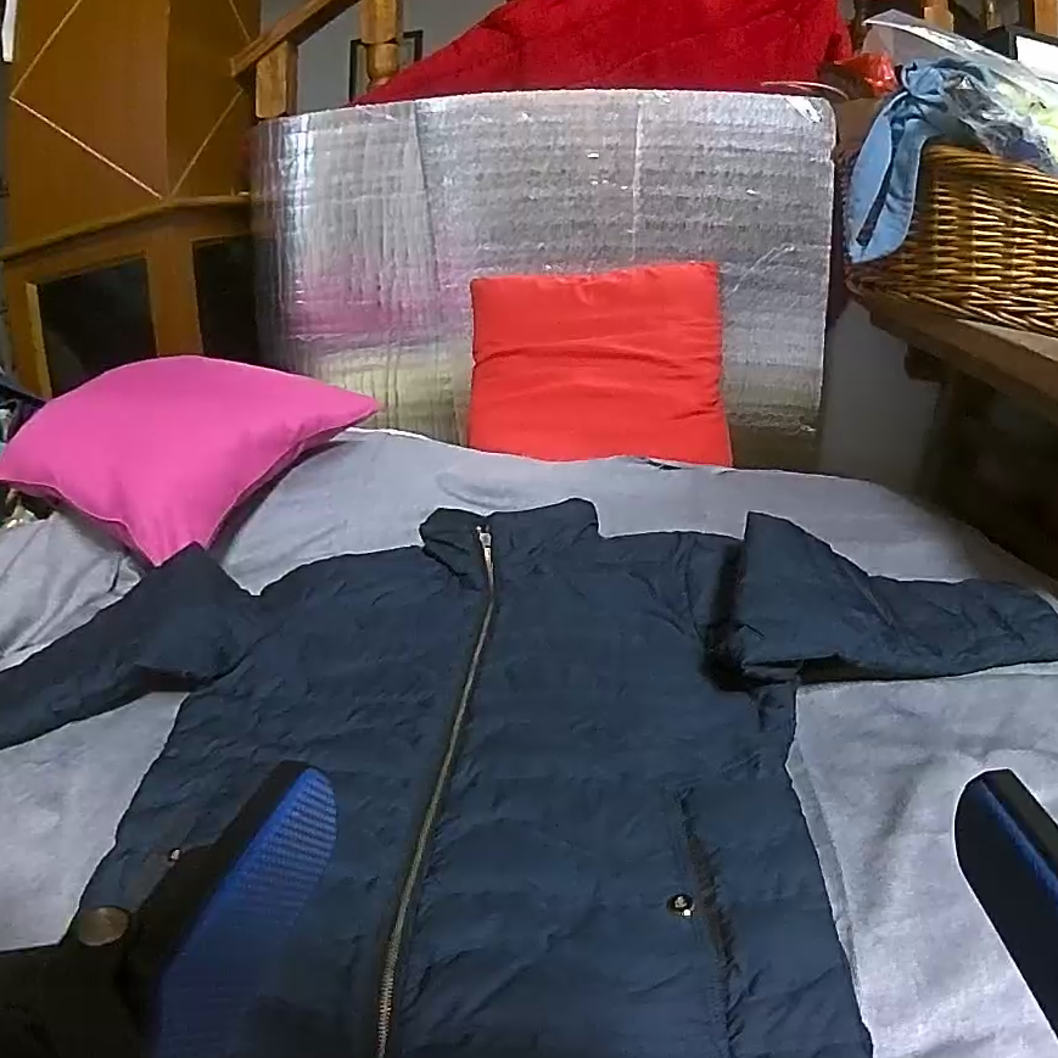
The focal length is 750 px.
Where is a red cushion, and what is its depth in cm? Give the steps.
Location: (582, 363)
Opposite edges: (474, 363), (721, 363)
Apparent size = 721 - 474 = 247 px
Real size ≈ 38.9 cm
Depth = focal length · real size / apparent size = 750 · 38.9 / 247 = 118.1 cm
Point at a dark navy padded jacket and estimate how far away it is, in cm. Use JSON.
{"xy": [563, 968], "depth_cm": 33.1}
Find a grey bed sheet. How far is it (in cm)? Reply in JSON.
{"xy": [901, 907], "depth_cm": 37.1}
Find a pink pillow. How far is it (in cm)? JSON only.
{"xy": [156, 446], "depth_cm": 69.5}
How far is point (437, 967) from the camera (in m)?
0.323
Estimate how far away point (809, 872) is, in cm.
38.4
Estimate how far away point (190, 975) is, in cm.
6.4
